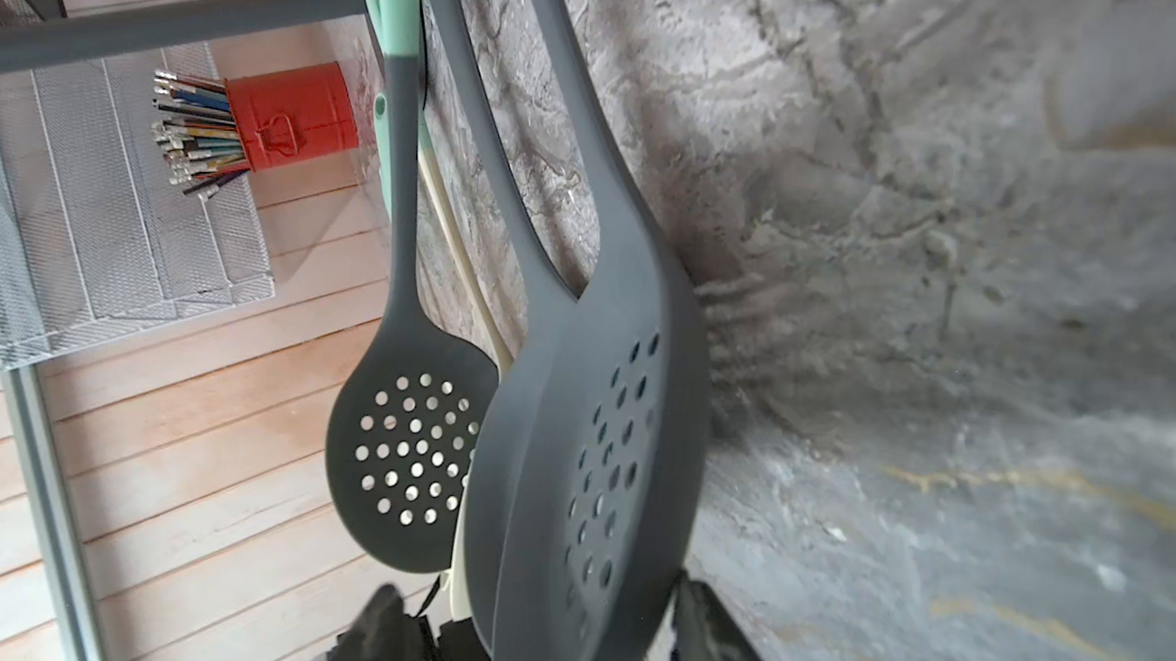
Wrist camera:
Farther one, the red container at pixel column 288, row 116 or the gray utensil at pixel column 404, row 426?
red container

